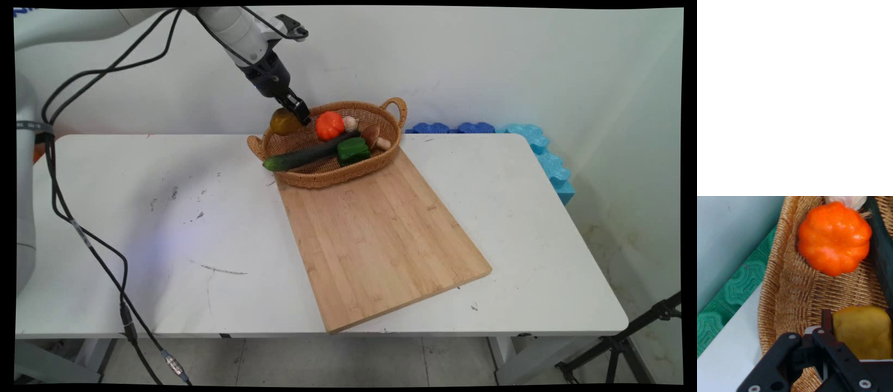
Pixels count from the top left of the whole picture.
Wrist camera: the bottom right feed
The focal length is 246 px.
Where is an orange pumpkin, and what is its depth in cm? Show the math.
Location: (834, 237)
Opposite edges: (804, 219), (864, 258)
Size in pixels = √((864 − 804)² + (258 − 219)²) = 72 px
Actual size ≈ 8.3 cm
Distance = focal length × actual size / size in pixels = 246 × 8.3 / 72 = 28.4 cm
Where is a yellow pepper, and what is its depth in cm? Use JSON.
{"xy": [863, 330], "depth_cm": 16.5}
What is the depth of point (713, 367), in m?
0.31
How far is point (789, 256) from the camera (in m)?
0.31
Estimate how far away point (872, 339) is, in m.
0.16
